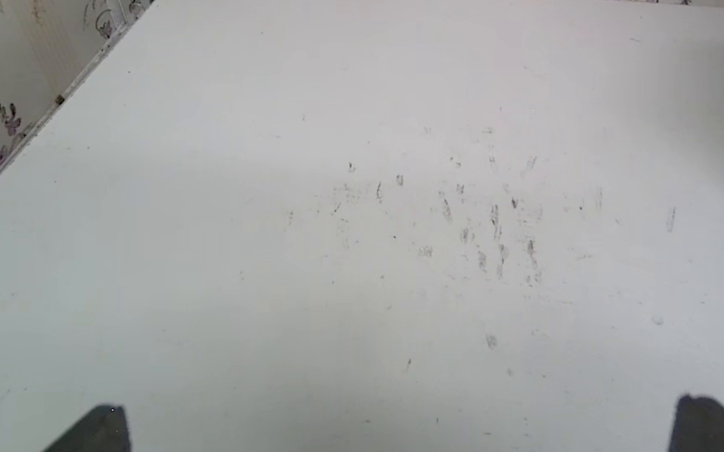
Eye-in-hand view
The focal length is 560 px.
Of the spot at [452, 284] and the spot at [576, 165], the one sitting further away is the spot at [576, 165].
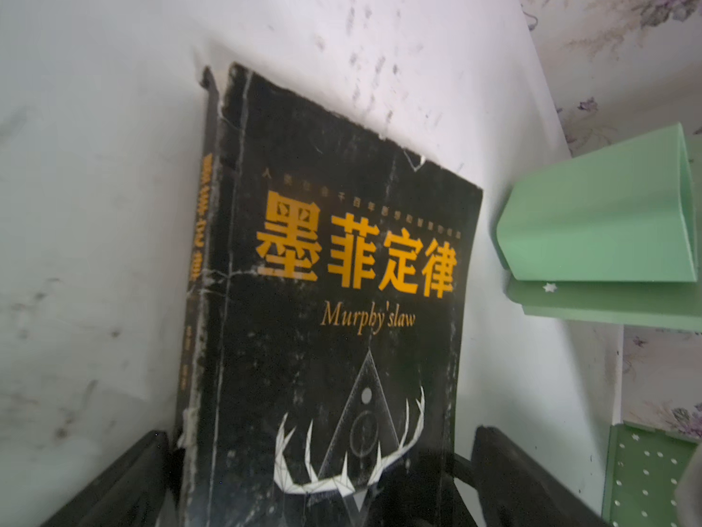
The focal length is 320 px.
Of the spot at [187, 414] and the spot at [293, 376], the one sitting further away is the spot at [293, 376].
